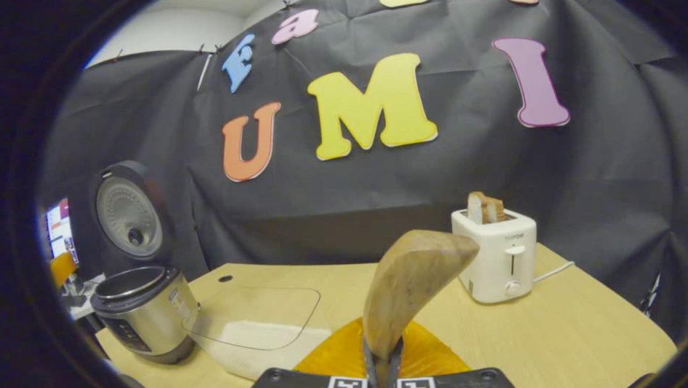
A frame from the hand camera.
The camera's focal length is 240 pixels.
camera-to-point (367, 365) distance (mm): 73
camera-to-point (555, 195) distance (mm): 425
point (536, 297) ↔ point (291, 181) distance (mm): 743
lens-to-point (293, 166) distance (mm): 760
